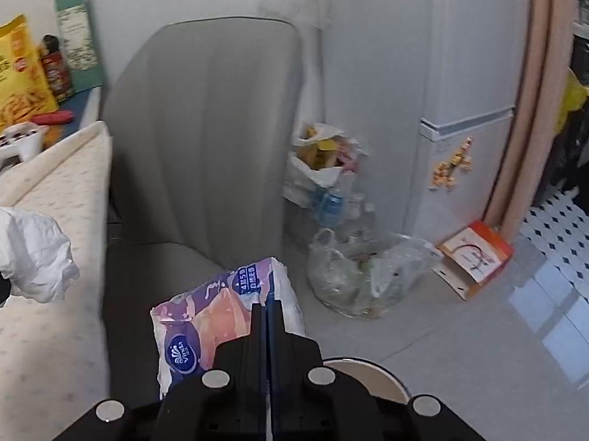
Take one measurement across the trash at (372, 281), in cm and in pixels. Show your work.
Physical span ≈ 26.3 cm
Edges: (370, 318), (376, 236)
Span in pixels = √((376 - 370)² + (318 - 236)²) = 82 px
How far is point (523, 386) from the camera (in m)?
0.737
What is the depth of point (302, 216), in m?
1.170
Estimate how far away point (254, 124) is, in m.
0.411
